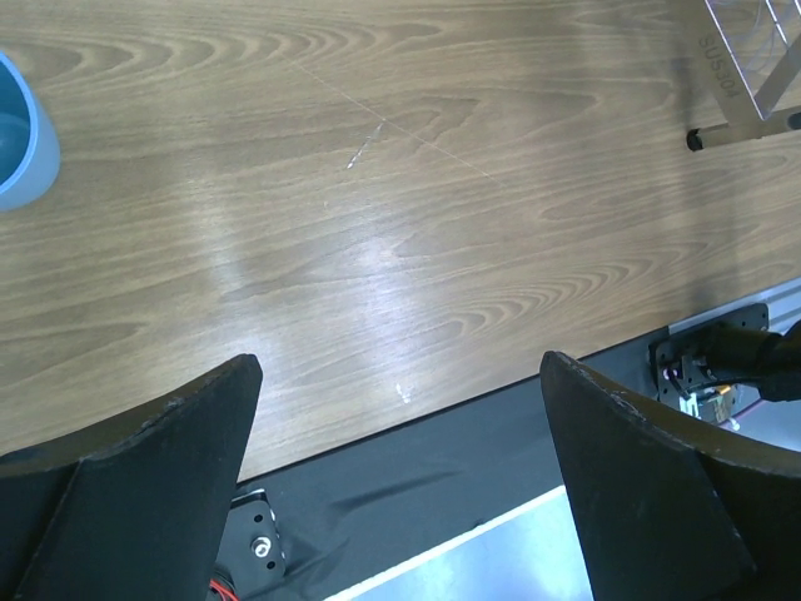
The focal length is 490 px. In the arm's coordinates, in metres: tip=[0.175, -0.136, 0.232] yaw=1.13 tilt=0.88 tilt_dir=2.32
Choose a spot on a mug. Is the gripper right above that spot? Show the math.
Mug: pixel (20, 187)
Going straight down, the gripper lands at: (274, 300)
Gap right in the picture ≈ -0.125 m
Gap up in the picture ≈ 0.063 m
Picture right, in the arm's axes = (cos(yaw), sin(yaw)) = (cos(1.13), sin(1.13)) = (0.427, 0.904)
Picture up, in the arm's axes = (-sin(yaw), cos(yaw)) = (-0.904, 0.427)
Move = gap right * picture right + gap up * picture up = -0.125 * (0.427, 0.904) + 0.063 * (-0.904, 0.427) = (-0.110, -0.086) m
Target = tip + move = (0.175, -0.136) + (-0.110, -0.086) = (0.065, -0.222) m
Length of the move = sqrt((-0.110)^2 + (-0.086)^2) = 0.140 m
Lined up (within 0.02 m)? 0.140 >= 0.02, so no
